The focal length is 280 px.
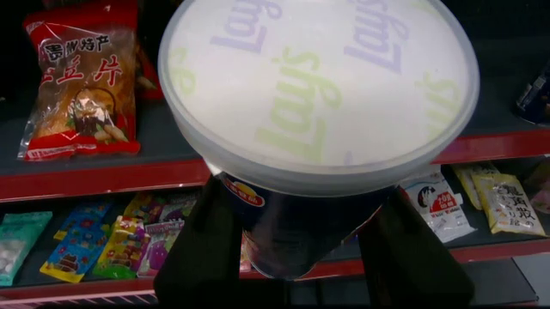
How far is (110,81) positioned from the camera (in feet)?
1.389

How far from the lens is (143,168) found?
402 millimetres

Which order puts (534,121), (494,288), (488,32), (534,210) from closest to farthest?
1. (534,121)
2. (488,32)
3. (534,210)
4. (494,288)

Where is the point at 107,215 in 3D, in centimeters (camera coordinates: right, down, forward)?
(-49.5, 15.9, 82.4)

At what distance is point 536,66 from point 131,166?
725mm

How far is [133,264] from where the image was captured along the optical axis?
0.715m

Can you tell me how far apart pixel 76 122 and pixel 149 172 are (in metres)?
0.136

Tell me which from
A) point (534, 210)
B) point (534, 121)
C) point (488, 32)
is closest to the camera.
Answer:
point (534, 121)

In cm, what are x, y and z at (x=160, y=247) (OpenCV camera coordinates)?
(-29.8, 22.3, 72.5)

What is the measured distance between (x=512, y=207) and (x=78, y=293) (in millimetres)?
1183

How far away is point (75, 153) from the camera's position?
421 millimetres

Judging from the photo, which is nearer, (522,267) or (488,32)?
(488,32)

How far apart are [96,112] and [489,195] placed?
3.187 ft

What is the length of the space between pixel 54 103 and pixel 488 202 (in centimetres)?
102.0

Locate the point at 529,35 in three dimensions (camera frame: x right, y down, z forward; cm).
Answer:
(54.4, -27.2, 59.5)

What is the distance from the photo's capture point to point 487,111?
44.3 cm

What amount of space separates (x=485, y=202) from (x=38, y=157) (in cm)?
102.9

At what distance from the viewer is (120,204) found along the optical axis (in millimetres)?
853

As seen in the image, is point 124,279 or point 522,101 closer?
point 522,101

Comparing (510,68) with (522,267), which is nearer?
(510,68)

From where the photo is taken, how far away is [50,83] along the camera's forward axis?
1.418 ft

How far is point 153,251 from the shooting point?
0.721 meters

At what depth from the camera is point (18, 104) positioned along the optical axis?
0.534 metres
